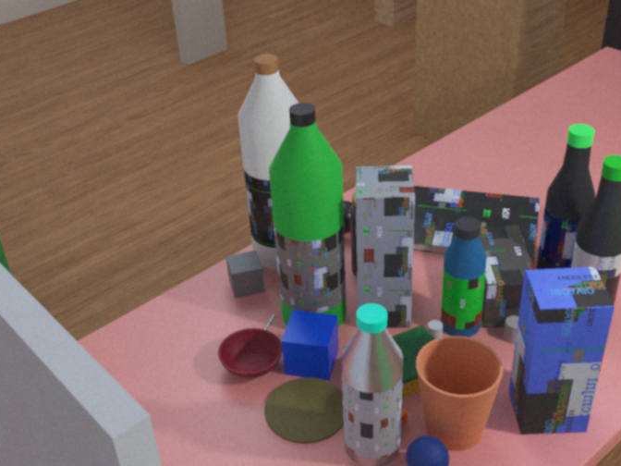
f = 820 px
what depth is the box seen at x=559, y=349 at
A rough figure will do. 87 centimetres
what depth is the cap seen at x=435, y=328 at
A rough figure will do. 106 centimetres
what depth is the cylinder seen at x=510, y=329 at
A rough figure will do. 105 centimetres
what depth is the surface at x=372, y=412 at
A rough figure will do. 86 centimetres
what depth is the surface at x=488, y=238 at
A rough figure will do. 112 centimetres
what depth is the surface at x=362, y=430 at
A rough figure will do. 88 centimetres
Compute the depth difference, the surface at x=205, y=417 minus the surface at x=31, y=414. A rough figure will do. 48 centimetres
